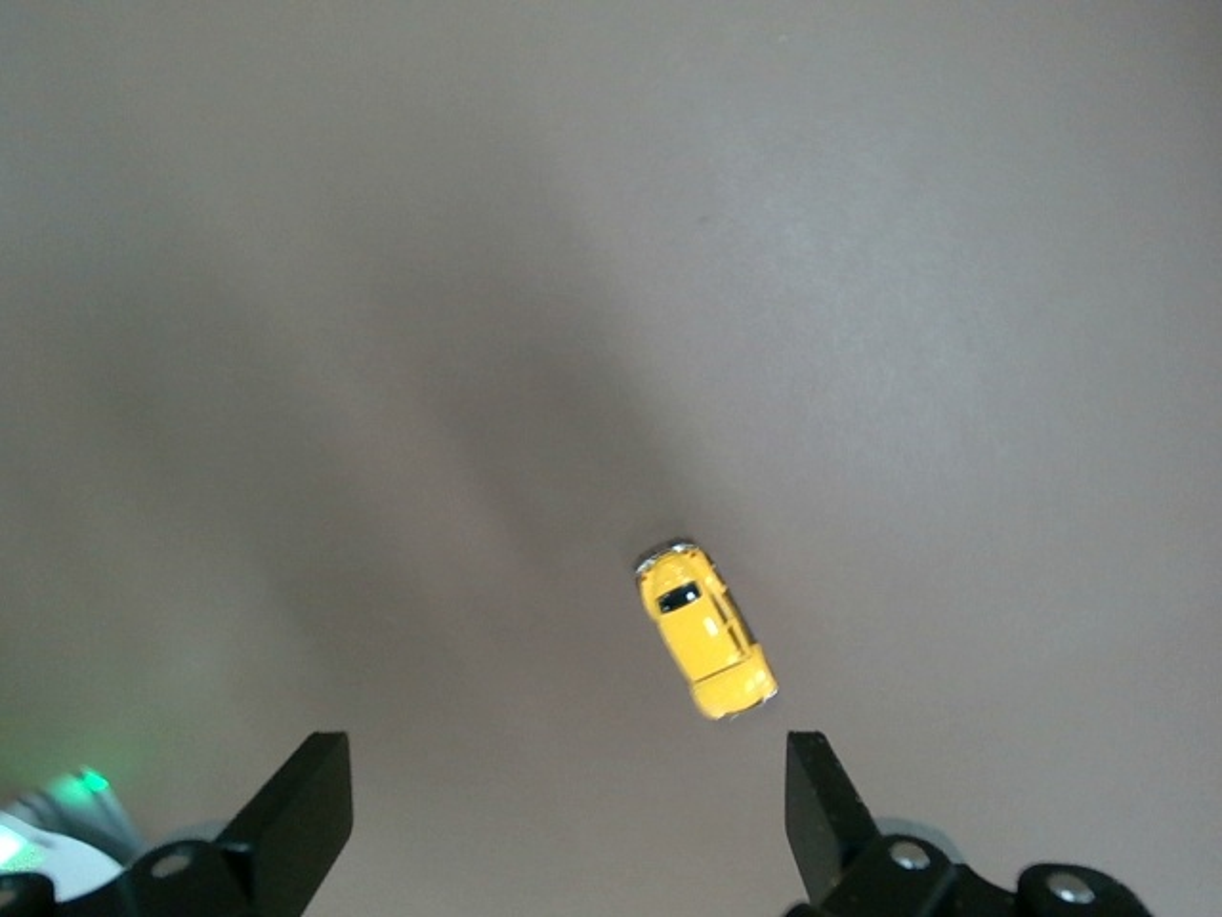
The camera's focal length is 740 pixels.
how long is the yellow beetle car at column 684, row 597 actually, not in the image
In mm, please.
=> 107
How wide is the yellow beetle car at column 684, row 597 where the fingers would close on it in mm?
=> 46
How far into the scene is the yellow beetle car at column 684, row 597, counting from the camera in mm?
=> 415
